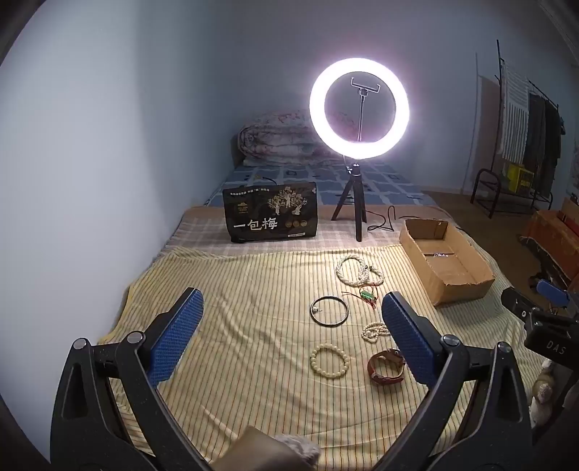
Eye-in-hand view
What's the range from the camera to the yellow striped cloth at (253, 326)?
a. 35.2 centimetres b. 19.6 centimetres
a
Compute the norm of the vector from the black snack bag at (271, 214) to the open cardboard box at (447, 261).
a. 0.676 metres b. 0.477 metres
b
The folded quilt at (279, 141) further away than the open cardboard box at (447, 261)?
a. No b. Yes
b
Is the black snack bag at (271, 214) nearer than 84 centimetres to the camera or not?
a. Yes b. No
a
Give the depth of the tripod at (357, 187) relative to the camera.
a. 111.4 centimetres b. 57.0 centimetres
b
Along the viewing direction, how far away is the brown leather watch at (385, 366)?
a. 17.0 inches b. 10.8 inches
b
